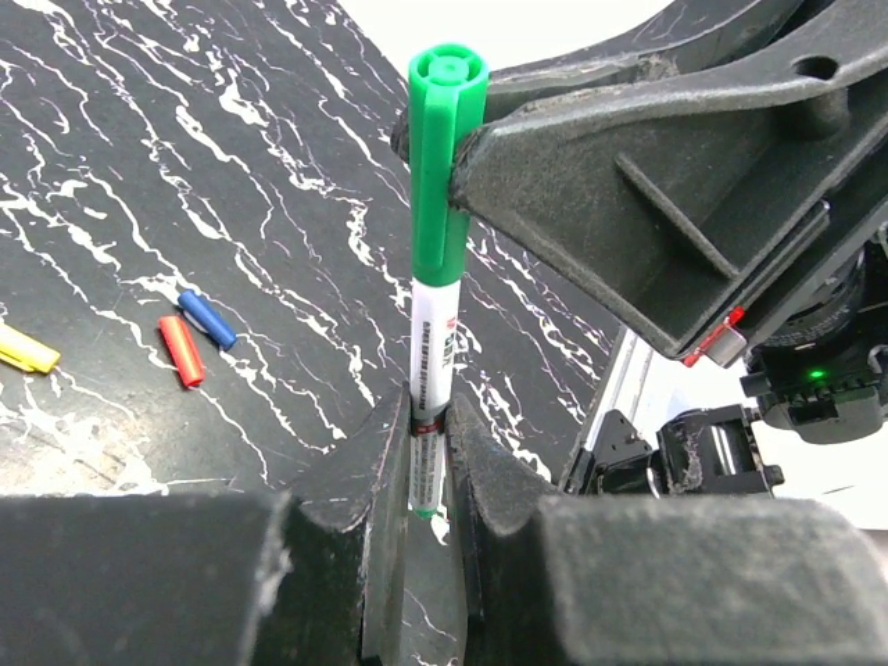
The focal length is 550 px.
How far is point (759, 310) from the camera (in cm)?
13.9
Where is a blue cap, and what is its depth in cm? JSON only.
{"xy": [192, 304], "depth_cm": 32.7}
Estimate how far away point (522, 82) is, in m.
0.100
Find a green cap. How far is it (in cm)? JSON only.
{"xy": [448, 75], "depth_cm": 8.6}
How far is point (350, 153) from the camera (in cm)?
49.5
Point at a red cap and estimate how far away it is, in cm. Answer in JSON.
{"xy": [176, 336], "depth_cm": 31.2}
